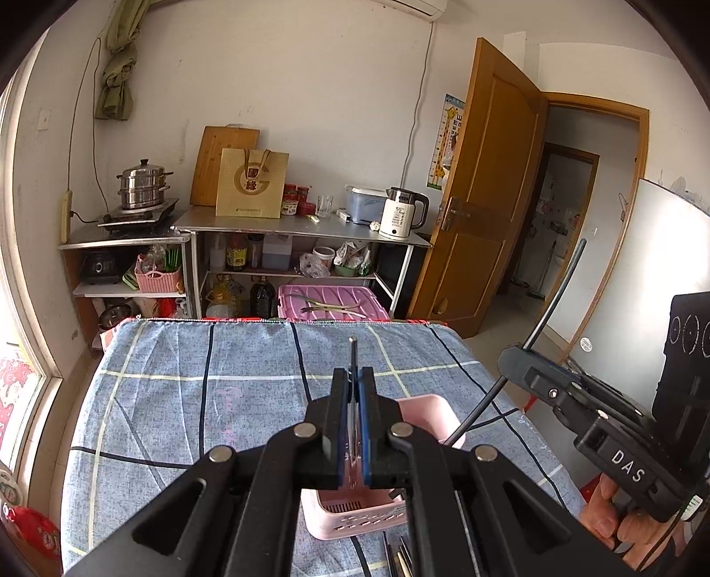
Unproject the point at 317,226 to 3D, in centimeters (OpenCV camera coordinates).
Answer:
(-15.1, -36.3, 121.8)

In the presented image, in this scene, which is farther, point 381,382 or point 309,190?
point 309,190

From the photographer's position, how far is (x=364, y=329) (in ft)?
1.91

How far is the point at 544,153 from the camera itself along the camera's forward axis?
7.176ft

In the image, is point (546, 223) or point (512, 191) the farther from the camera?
point (546, 223)

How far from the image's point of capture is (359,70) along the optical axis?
111.0 centimetres

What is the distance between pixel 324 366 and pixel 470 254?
52.56 inches

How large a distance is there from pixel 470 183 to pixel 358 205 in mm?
602

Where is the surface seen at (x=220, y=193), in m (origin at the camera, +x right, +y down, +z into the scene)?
(-0.576, -0.495, 1.042)

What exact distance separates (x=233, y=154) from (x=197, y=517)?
4.087 feet

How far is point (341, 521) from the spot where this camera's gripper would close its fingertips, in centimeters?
16.7

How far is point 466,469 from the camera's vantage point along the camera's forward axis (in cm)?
6.6

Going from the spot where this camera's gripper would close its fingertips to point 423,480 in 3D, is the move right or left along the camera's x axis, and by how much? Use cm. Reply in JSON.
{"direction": "right", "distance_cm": 1.9}

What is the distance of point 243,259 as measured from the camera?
136.8 centimetres

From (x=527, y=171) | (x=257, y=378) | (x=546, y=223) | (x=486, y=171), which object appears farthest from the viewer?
(x=546, y=223)

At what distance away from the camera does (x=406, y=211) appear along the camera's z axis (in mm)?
1179

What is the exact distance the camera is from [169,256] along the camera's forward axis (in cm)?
98.0

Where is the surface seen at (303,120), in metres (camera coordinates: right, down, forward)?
(-0.254, -0.986, 1.204)

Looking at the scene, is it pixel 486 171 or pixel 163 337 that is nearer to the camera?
pixel 163 337

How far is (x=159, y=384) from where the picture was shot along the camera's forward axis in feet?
1.11

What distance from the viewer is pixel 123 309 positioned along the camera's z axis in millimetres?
1058

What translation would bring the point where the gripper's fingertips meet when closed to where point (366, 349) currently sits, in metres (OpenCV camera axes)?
(0.031, 0.051, 0.397)

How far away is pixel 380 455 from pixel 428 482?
0.02m

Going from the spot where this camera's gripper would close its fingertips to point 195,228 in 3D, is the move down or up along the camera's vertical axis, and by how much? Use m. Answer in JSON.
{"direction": "up", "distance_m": 0.340}

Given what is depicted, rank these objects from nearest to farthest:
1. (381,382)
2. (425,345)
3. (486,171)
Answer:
(381,382) → (425,345) → (486,171)

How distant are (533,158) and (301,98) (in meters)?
1.47

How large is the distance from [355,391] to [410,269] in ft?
4.48
